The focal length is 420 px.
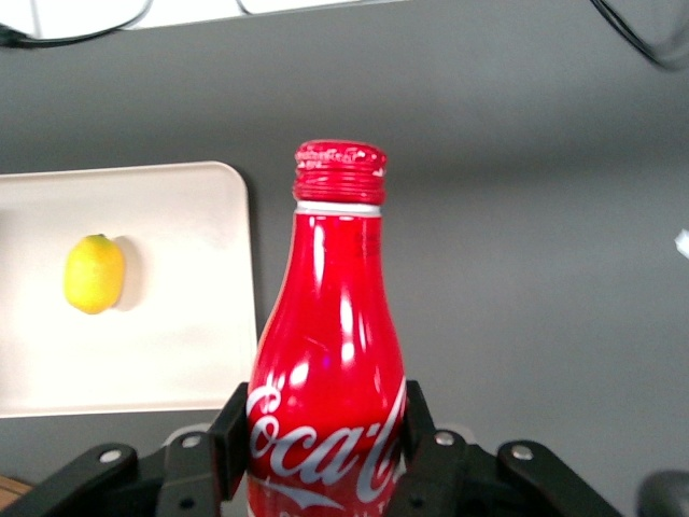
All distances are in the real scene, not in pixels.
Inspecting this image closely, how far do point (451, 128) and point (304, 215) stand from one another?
1.211ft

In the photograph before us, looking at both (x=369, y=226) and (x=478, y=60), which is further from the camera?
(x=478, y=60)

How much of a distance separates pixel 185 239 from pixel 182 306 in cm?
7.3

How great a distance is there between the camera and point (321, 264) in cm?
11.1

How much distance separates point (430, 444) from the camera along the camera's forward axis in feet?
0.337

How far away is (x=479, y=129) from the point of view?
439mm

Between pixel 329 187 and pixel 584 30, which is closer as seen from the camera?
pixel 329 187

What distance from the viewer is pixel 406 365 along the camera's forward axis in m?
0.453

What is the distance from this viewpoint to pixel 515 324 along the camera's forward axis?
0.448 m

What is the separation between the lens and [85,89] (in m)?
0.446

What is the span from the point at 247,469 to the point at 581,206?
0.436 meters

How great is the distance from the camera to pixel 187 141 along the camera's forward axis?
44.6 cm

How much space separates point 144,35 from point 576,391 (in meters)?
0.606

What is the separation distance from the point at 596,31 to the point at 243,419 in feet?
1.675

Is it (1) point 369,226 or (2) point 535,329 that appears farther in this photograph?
(2) point 535,329

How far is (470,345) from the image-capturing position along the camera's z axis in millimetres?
450

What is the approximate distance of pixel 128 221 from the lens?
45.2 cm

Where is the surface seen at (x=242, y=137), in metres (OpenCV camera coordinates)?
(-0.115, -0.131, 0.445)

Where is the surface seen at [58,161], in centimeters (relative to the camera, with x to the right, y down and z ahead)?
(-31.9, -10.8, 45.0)

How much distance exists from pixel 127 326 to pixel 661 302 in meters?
0.584

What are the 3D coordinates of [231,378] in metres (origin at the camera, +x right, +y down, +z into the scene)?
(-0.129, 0.131, 0.455)
